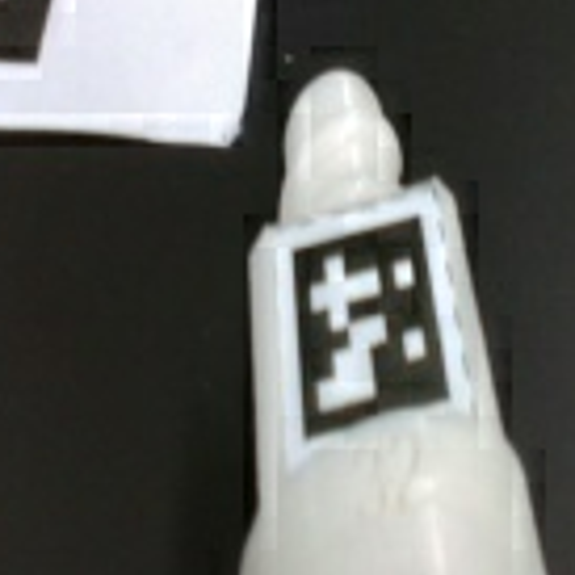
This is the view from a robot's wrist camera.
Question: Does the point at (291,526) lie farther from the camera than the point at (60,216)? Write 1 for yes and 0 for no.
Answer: 0

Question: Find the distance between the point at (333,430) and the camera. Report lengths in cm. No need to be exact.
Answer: ~9 centimeters

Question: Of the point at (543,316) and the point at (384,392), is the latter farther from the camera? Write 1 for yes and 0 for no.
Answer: 0

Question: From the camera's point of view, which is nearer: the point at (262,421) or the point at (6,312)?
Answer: the point at (262,421)

